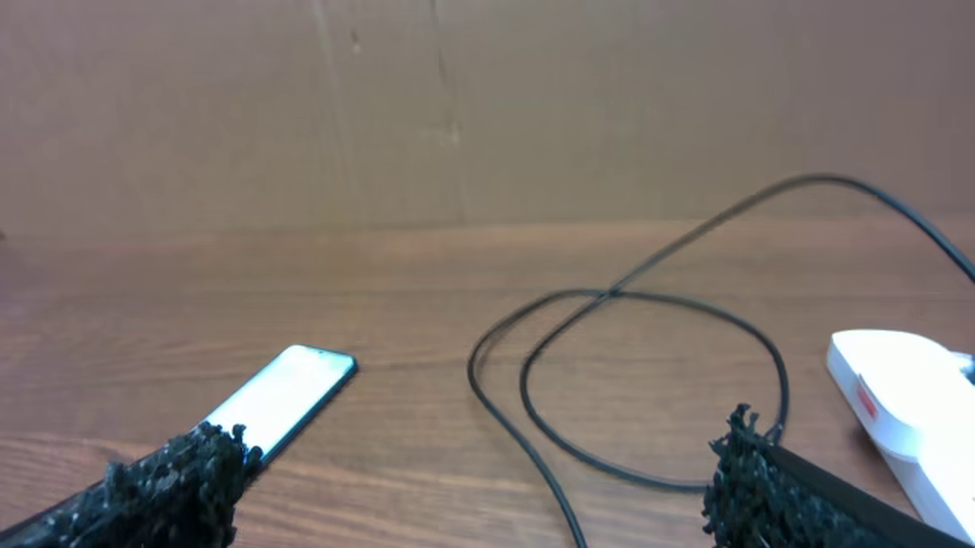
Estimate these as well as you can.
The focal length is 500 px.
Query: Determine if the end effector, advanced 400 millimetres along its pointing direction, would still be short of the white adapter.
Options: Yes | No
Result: No
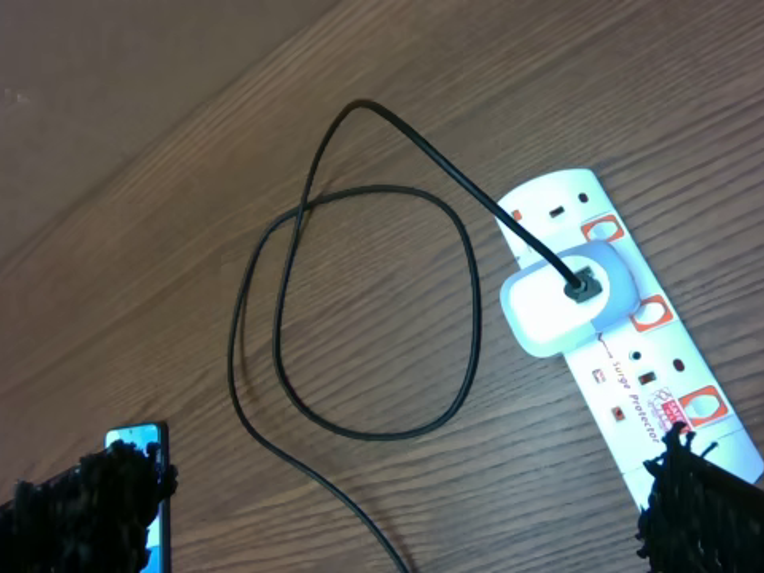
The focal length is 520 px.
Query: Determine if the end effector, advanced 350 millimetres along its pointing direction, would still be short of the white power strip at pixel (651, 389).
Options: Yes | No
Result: No
